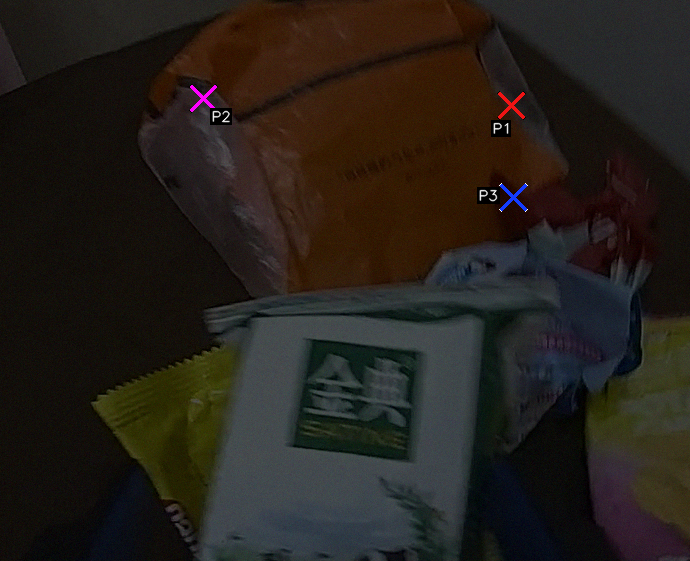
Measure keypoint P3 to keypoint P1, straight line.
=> 44 millimetres
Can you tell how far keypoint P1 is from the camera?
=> 212 millimetres
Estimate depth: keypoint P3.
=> 191 millimetres
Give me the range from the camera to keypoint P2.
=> 168 millimetres
